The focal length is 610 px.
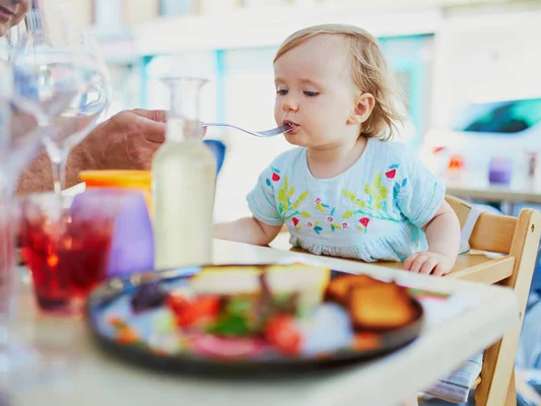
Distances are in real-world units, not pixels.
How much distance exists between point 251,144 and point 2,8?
359 centimetres

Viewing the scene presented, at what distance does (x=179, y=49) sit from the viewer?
527 cm

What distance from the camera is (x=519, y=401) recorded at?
5.85ft

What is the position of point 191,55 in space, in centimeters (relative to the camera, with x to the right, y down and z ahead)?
(-68, -127, 520)

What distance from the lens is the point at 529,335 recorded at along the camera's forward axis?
8.90 feet

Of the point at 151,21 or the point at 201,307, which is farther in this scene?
the point at 151,21

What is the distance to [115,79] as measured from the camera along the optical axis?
18.2 ft

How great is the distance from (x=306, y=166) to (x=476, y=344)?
34.7 inches

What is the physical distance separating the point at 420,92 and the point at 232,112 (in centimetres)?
171

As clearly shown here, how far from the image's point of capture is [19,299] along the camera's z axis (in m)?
0.54

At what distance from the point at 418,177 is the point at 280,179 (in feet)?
1.02

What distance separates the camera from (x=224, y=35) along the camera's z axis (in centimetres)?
492

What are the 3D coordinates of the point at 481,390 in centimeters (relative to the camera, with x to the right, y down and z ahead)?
(40, 35, 114)

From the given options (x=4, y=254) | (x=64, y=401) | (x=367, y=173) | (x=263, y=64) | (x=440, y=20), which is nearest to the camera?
(x=64, y=401)

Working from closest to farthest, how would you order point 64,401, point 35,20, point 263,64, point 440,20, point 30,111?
1. point 64,401
2. point 30,111
3. point 35,20
4. point 440,20
5. point 263,64

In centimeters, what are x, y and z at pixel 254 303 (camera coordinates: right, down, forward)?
(-1, 8, 46)

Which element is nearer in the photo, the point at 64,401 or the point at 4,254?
the point at 64,401

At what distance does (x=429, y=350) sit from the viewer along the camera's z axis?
0.44 m

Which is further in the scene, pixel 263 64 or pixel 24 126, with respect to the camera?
pixel 263 64

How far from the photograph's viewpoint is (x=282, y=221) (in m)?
1.37

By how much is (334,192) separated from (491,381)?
47 centimetres

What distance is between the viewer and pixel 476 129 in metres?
3.53

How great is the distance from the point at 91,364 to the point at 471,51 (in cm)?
361
